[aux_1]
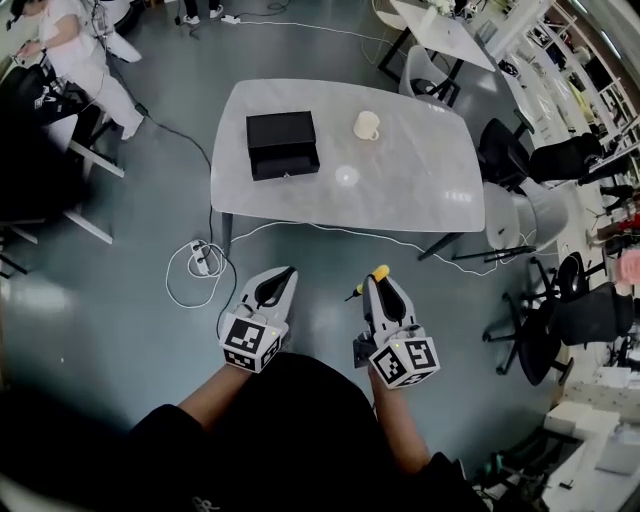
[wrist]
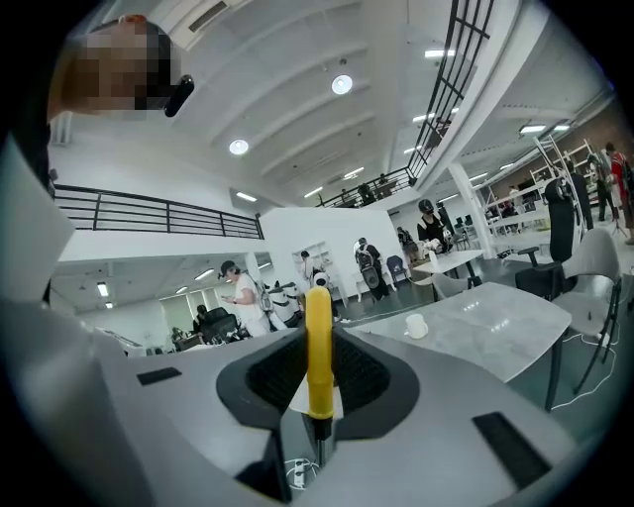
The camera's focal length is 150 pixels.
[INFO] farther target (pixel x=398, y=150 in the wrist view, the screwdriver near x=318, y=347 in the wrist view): Pixel x=398, y=150 in the wrist view
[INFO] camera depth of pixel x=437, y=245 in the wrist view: 4.7 ft
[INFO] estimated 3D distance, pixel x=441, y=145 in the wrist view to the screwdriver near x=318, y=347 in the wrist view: 14.6 ft
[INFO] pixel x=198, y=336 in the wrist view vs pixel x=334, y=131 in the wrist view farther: Pixel x=334, y=131 in the wrist view
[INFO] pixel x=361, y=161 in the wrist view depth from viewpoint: 24.0 ft
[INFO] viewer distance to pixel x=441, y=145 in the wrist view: 7.8 ft
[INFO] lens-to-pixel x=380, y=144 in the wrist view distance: 19.9 ft
